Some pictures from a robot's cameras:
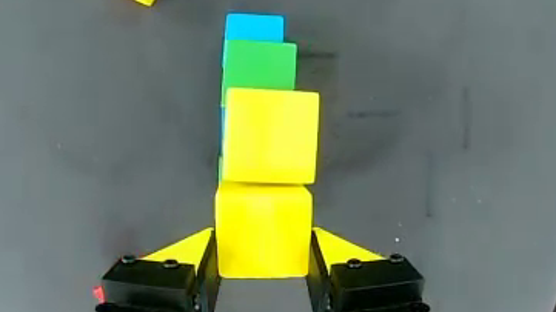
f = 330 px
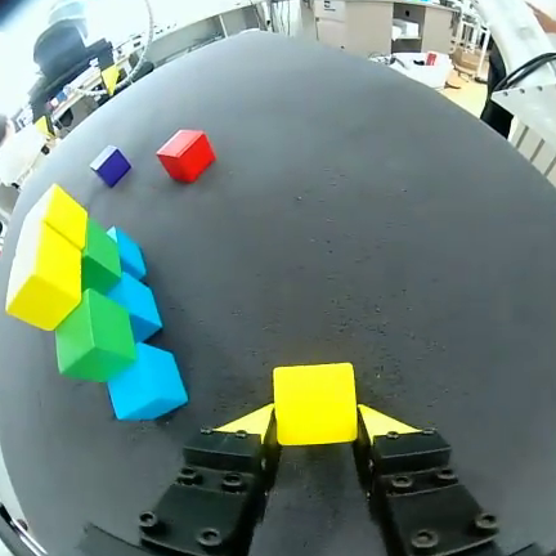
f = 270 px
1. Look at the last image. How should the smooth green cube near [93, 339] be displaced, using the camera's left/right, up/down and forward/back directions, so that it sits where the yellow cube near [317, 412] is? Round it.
right 4 inches, down 1 inch, forward 1 inch
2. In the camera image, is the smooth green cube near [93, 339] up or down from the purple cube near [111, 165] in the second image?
down
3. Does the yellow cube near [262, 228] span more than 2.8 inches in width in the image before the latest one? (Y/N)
N
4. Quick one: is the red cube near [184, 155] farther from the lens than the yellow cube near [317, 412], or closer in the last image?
farther
